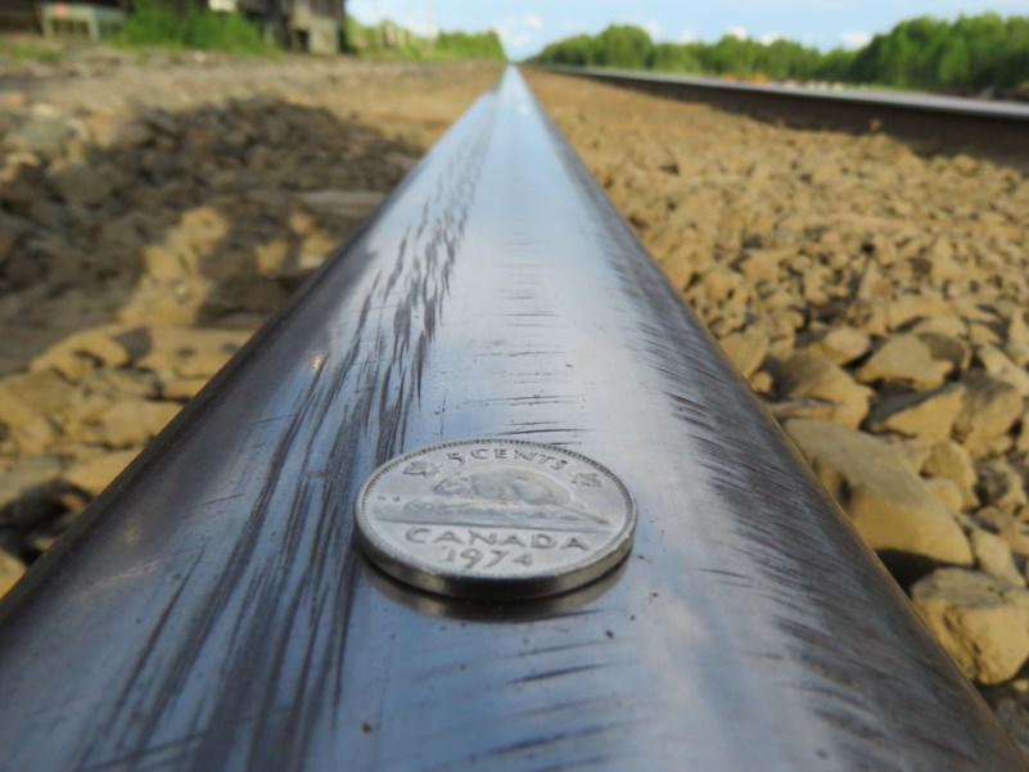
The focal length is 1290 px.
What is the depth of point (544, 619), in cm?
9.8
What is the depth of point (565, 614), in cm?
9.8
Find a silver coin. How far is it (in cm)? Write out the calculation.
Position in the image: (495, 519)
Edge pixels: (356, 517), (633, 522)
Size in the image = √((633 - 356)² + (522 - 517)²) = 277 px
Actual size ≈ 2.3 cm
Depth = focal length × actual size / size in the image = 1290 × 2.3 / 277 = 10.7 cm
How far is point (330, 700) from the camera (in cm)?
8.9
